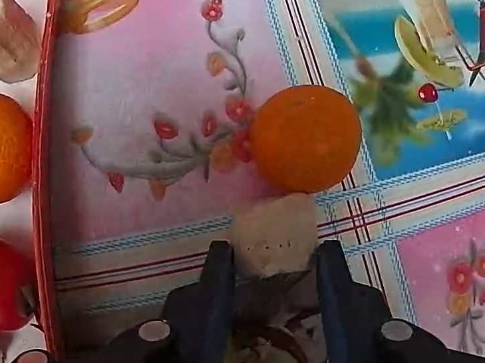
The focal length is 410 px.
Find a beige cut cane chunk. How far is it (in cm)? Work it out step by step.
Location: (276, 237)
Opposite edges: (233, 246), (318, 228)
Size in pixels = √((318 − 233)² + (246 − 228)²) = 87 px
True size ≈ 2.6 cm
Depth = focal length × true size ÷ size in pixels = 410 × 2.6 ÷ 87 = 12.3 cm
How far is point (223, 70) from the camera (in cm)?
15.2
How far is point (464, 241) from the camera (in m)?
0.145
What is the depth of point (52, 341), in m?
0.090
